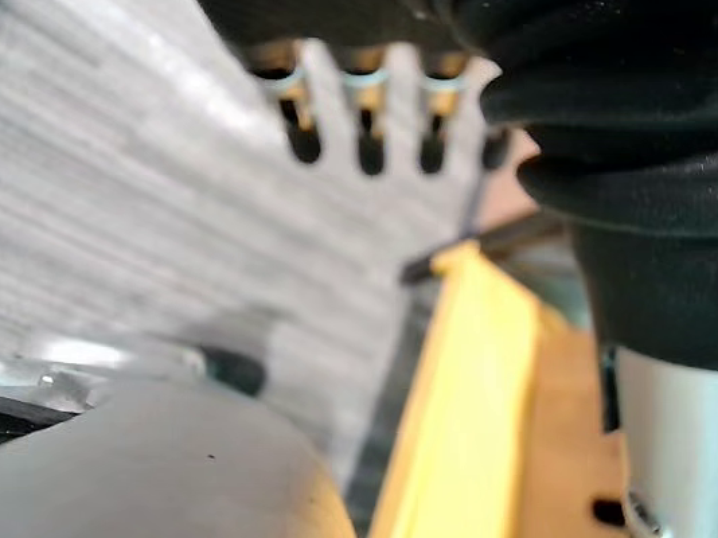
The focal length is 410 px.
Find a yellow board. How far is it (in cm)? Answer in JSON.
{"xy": [448, 502], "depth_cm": 45.6}
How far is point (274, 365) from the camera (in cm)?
58.6
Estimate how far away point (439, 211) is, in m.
0.843
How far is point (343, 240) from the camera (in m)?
0.701
